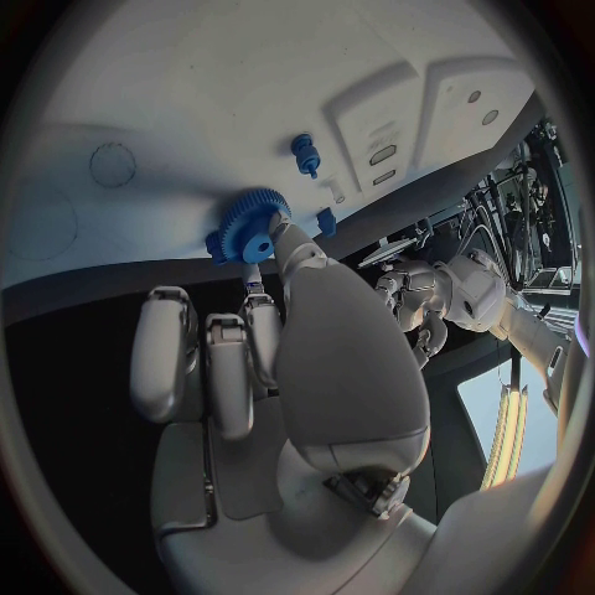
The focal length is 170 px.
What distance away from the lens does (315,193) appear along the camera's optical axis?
0.14m

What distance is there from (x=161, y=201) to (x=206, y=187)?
2.9 centimetres

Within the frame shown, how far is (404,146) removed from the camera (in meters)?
0.10

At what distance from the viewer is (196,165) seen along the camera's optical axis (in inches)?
2.70

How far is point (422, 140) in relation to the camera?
0.09 metres

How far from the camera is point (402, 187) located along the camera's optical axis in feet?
0.59

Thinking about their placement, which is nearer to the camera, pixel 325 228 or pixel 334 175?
pixel 334 175

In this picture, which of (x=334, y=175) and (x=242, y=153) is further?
(x=334, y=175)

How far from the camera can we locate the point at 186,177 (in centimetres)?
7.2

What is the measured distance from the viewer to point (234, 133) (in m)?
0.06

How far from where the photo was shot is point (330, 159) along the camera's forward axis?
105 mm

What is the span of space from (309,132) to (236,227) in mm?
74

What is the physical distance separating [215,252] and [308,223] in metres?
0.12

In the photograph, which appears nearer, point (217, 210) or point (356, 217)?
point (217, 210)

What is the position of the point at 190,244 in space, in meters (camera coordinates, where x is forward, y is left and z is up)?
(0.133, 0.094, 0.038)

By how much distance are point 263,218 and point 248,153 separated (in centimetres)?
4.7

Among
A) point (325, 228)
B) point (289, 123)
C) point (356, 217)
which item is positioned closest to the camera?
point (289, 123)

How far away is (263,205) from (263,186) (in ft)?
0.04

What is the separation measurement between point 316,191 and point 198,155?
0.10 meters

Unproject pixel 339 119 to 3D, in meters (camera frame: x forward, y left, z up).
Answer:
(0.067, -0.024, 0.075)

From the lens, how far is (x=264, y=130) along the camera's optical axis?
0.07 meters

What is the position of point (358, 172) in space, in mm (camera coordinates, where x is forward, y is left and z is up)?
(119, -55, 84)

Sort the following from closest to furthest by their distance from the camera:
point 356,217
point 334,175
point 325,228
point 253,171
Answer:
1. point 253,171
2. point 334,175
3. point 325,228
4. point 356,217
